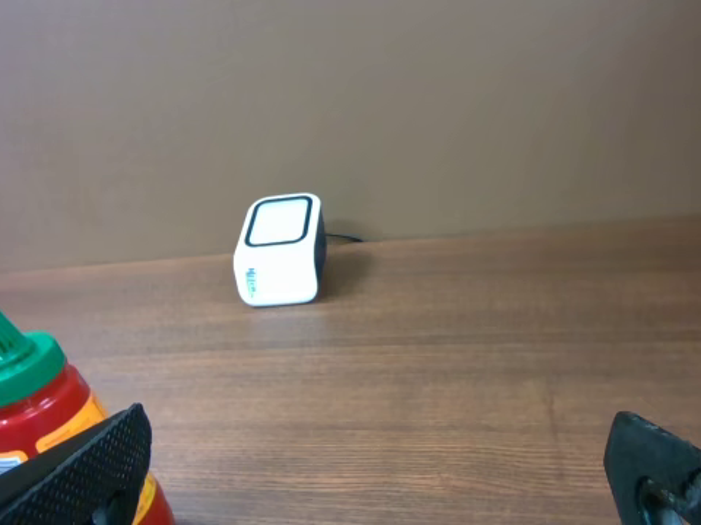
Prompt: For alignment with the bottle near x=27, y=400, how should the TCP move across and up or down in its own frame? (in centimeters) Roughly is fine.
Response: 14 left, 6 down

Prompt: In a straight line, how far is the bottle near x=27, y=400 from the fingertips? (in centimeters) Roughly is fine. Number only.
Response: 17

